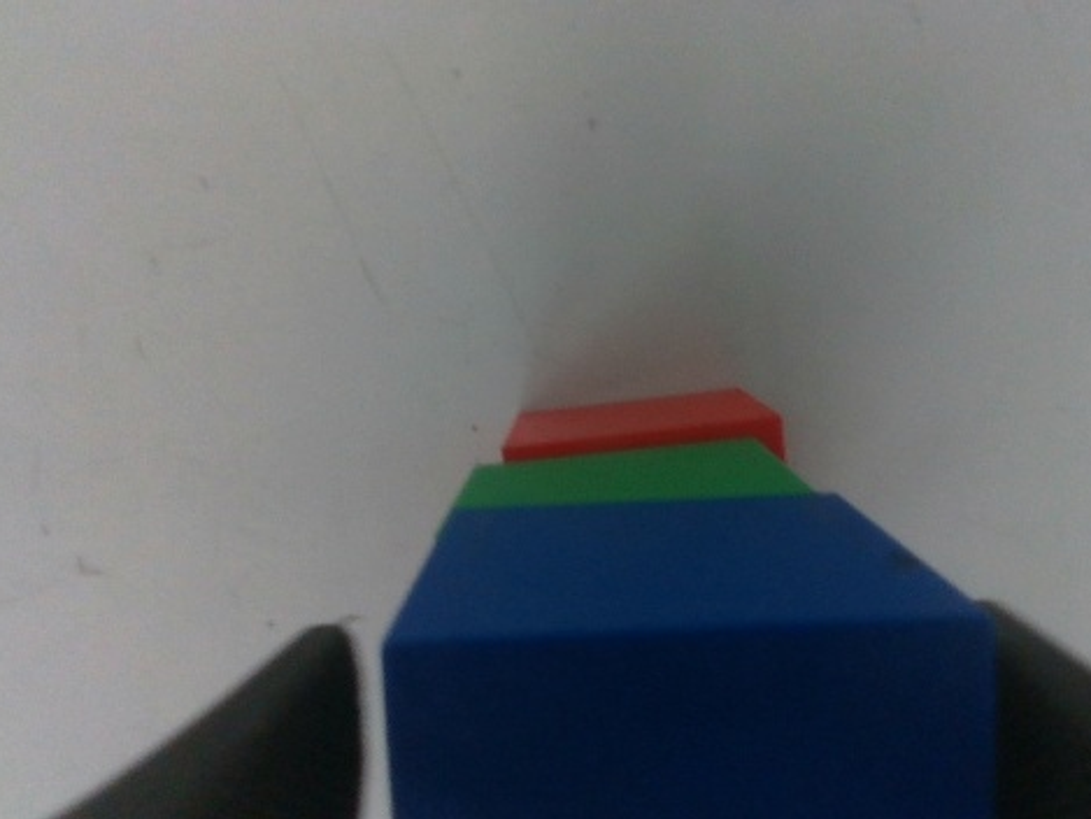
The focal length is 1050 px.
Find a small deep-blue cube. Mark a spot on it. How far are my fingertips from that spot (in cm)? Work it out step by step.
Where the fingertips would meet: at (657, 693), depth ≈ 11.9 cm
Small deep-blue cube: at (699, 666), depth ≈ 9.8 cm
Forward = object depth − fingertip depth = 9.8 − 11.9 = -2.1 cm
Right of the fingertips ≈ 0.3 cm
Down from the fingertips ≈ -0.8 cm
Total distance = √(forward² + right² + down²) = √((-2.1)² + 0.3² + (-0.8)²) = 2.3 cm
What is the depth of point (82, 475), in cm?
23.0
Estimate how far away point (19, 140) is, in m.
0.220
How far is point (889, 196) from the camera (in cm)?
23.2
